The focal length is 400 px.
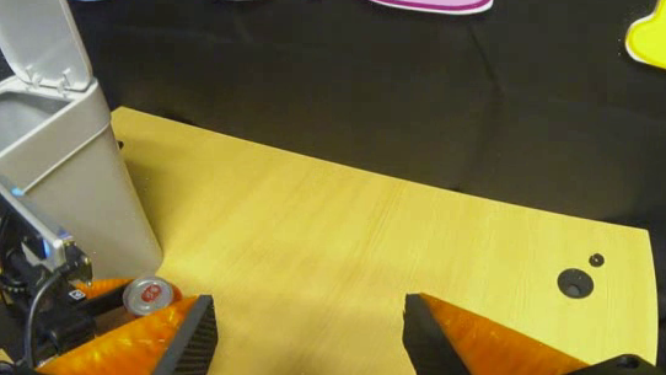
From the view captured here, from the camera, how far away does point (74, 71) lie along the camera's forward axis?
1.016ft

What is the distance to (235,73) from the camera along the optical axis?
1.752ft

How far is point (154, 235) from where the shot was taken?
1.552ft

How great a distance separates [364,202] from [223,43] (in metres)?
0.324

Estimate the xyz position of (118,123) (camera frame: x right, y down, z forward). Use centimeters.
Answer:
(-47.0, -15.0, 76.3)

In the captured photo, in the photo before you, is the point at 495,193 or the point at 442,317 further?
the point at 495,193

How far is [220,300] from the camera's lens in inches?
17.46

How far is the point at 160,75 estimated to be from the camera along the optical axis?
605 millimetres

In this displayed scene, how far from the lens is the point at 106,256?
14.96 inches

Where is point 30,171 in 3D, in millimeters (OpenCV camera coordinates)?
(-252, -7, 258)

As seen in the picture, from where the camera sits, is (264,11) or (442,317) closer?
(442,317)

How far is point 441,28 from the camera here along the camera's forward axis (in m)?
0.363

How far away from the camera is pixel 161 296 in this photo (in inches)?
12.86

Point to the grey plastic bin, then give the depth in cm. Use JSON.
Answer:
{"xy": [35, 169], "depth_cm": 26.3}

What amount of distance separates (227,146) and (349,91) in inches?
11.58

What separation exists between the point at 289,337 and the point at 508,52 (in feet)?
1.358

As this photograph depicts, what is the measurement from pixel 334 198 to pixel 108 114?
33.9 centimetres

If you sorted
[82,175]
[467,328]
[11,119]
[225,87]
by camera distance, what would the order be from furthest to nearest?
[225,87]
[11,119]
[82,175]
[467,328]
